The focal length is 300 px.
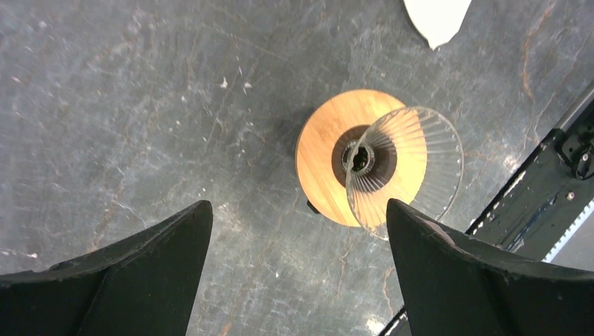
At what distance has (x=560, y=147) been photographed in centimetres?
40.5

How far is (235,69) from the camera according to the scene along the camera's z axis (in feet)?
1.078

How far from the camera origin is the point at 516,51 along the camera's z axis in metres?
0.386

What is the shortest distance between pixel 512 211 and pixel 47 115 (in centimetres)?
56.4

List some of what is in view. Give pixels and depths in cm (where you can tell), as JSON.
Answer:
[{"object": "round light-brown wooden collar", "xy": [322, 157], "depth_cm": 25.7}, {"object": "clear ribbed glass cone", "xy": [413, 168]}]

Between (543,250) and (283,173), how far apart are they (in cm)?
38.2

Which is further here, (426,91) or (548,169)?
(548,169)

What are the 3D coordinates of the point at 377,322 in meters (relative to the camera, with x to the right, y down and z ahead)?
(0.098, 0.199, 0.390)

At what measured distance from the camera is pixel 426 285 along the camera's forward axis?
0.101 meters

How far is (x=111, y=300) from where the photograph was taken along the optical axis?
0.229 ft

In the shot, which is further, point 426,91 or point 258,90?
point 426,91

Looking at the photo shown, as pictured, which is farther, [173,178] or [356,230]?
[356,230]

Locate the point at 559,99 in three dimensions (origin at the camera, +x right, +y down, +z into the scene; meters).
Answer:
(0.347, -0.094, 0.405)

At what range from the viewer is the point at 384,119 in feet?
0.652

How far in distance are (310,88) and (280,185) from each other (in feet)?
0.379

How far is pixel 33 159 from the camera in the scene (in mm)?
303

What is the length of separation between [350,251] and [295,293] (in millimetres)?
84

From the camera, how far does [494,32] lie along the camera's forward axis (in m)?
0.378
